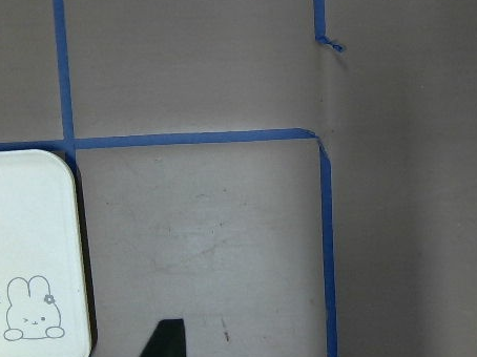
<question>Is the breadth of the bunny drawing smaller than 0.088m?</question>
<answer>Yep.</answer>
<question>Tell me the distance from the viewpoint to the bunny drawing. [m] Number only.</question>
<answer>0.470</answer>
